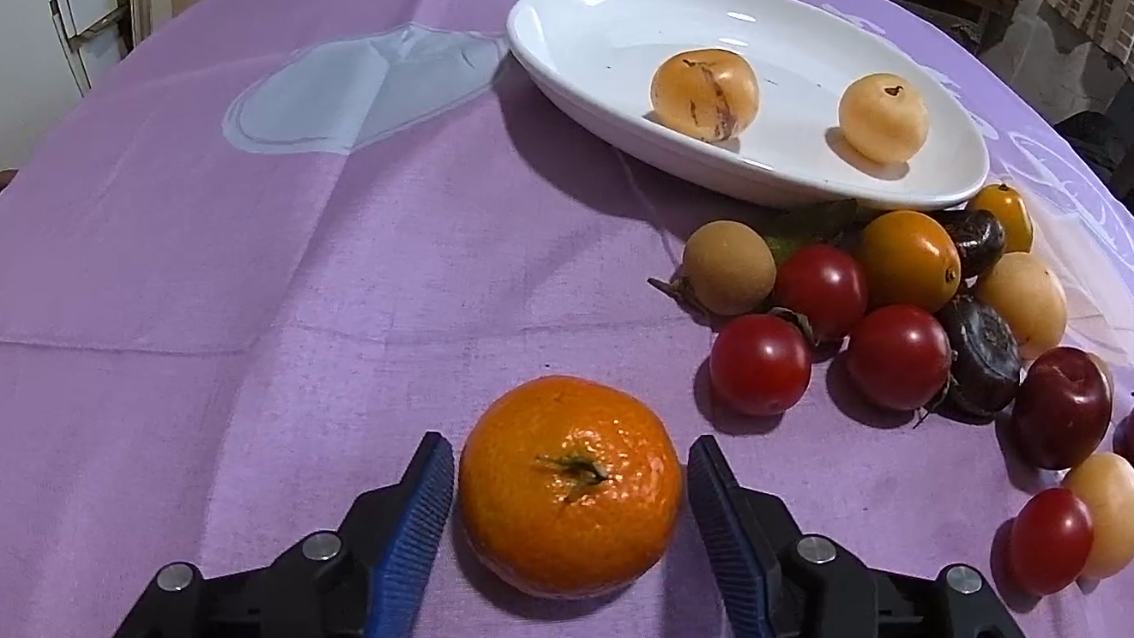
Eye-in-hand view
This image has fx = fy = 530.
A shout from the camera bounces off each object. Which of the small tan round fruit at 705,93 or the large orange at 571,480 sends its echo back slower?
the small tan round fruit
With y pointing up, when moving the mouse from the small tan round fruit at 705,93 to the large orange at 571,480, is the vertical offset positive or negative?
negative
